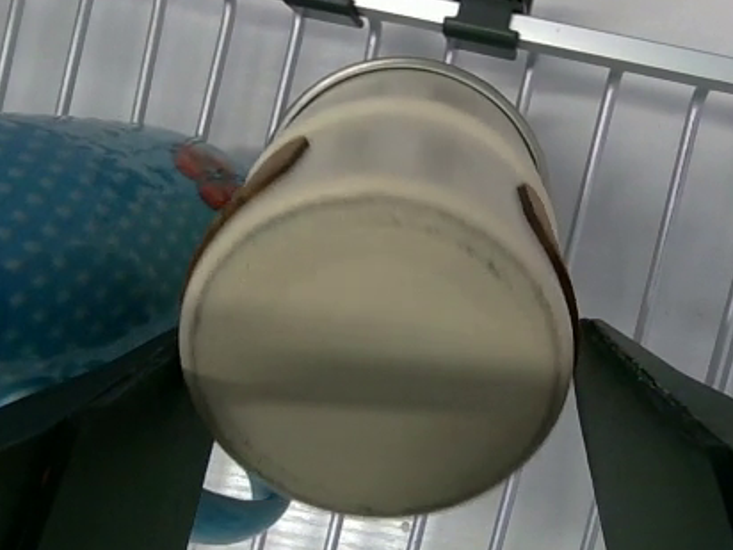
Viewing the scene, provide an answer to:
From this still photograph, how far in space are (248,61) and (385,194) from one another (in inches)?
7.29

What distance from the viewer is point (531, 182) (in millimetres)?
129

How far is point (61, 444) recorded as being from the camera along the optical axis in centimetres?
8.9

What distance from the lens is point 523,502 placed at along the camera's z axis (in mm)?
246

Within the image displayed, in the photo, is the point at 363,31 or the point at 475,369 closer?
the point at 475,369

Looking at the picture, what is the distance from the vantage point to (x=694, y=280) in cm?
22.9

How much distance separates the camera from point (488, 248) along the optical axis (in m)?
0.10

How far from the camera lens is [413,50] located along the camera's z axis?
0.812ft

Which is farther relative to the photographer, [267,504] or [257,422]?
[267,504]

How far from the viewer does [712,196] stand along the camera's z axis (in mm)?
226

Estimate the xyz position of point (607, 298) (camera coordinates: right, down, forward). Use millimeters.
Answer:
(84, 8, 236)

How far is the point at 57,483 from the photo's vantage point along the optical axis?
3.46 inches

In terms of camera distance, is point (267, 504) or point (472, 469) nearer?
point (472, 469)

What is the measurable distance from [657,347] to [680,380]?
14.0cm

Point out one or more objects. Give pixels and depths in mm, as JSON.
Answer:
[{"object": "upturned tan-brown cup", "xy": [378, 335], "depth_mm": 105}, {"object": "light-blue mug", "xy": [22, 253], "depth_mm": 126}]

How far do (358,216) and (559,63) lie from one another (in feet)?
0.55

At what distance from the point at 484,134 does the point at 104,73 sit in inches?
7.81

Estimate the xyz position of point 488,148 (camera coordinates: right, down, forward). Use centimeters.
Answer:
(2.2, -2.3, 12.3)
